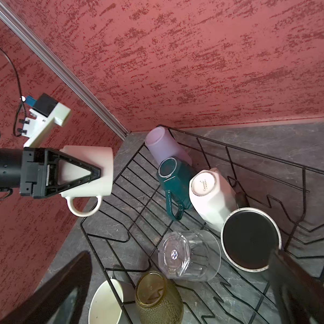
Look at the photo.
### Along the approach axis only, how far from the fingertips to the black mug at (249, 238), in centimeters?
Approximately 11.5 centimeters.

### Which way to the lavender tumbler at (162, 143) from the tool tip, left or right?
Left.

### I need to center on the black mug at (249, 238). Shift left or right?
Right.

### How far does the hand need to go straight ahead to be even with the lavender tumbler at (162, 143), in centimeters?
Approximately 34.1 centimeters.

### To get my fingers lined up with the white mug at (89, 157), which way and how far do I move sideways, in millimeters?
Left 142 millimeters.

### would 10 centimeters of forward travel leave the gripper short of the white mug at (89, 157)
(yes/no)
Yes.

